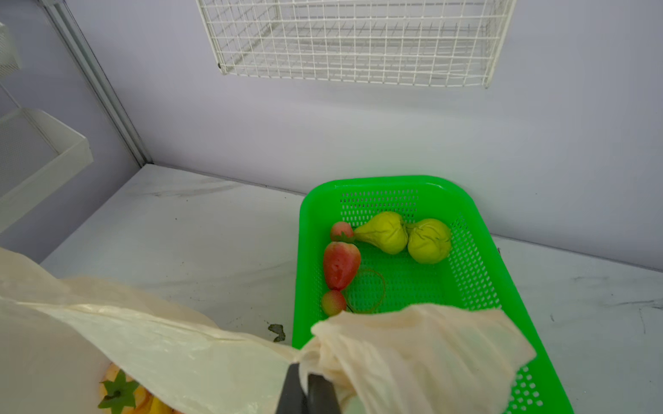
The distance of the surface at x=292, y=313 from the surface at x=561, y=395 is about 32 centimeters.
The distance of the surface at x=636, y=115 from the surface at x=533, y=198 is about 15 centimeters.
The distance of the surface at x=448, y=236 from the surface at x=312, y=348 is about 42 centimeters.
The surface at x=448, y=236 sits 47 centimeters from the camera.
Looking through the camera, the surface at x=636, y=115 is about 38 centimeters away.
Of the surface at x=533, y=198 and the surface at x=312, y=348, the one in front from the camera's view is the surface at x=312, y=348.
